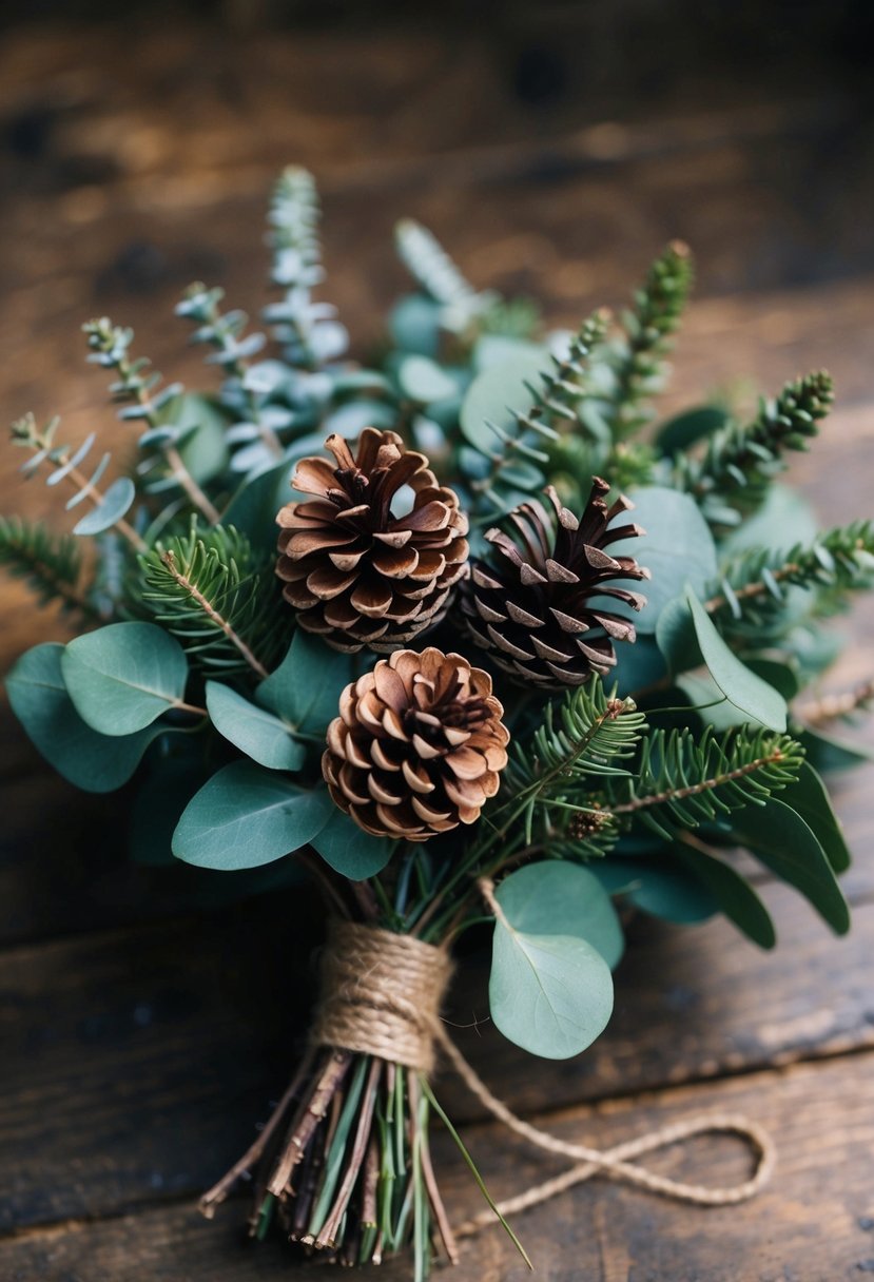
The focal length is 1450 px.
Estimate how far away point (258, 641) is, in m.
0.426
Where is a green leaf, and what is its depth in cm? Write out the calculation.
Pixel: (552, 960)
Opposite edges: (550, 1057), (555, 862)
Size in the image = √((555 − 550)² + (1057 − 862)²) = 195 px
True size ≈ 5.6 cm
Distance from the camera = focal length × true size ÷ size in the image = 1450 × 5.6 ÷ 195 = 41.6 cm
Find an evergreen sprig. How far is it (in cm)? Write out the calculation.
Pixel: (300, 276)
Opposite edges: (290, 166), (310, 368)
Size in the image = √((310 − 290)² + (368 − 166)²) = 203 px
True size ≈ 7.0 cm
Distance from the camera = focal length × true size ÷ size in the image = 1450 × 7.0 ÷ 203 = 50.0 cm
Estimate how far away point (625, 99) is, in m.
0.654
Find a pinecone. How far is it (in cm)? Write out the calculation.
Pixel: (369, 545)
Opposite edges: (369, 647), (372, 427)
Size in the image = √((372 − 369)² + (647 − 427)²) = 220 px
True size ≈ 6.1 cm
Distance from the camera = focal length × true size ÷ size in the image = 1450 × 6.1 ÷ 220 = 40.2 cm
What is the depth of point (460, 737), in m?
0.379
